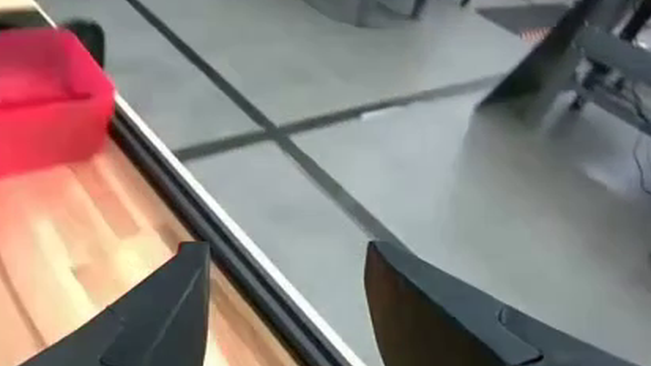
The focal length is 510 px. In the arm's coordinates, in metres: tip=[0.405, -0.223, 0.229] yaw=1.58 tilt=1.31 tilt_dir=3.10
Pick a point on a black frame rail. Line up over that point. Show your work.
Black frame rail: pixel (223, 264)
Where the gripper would land: below the image
Gap right in the image ≈ 0.008 m
Gap up in the image ≈ 0.205 m
Image right, in the arm's axes = (cos(yaw), sin(yaw)) = (cos(1.58), sin(1.58)) = (-0.009, 1.000)
Image up, in the arm's axes = (-sin(yaw), cos(yaw)) = (-1.000, -0.009)
Move = gap right × image right + gap up × image up = 0.008 × (-0.009, 1.000) + 0.205 × (-1.000, -0.009) = (-0.205, 0.006) m
New position = tip + move = (0.405, -0.223) + (-0.205, 0.006) = (0.200, -0.217) m
Length of the move = √((-0.205)² + 0.006²) = 0.205 m
Lined up already (within 0.02 m)? 0.205 ≥ 0.02, so no
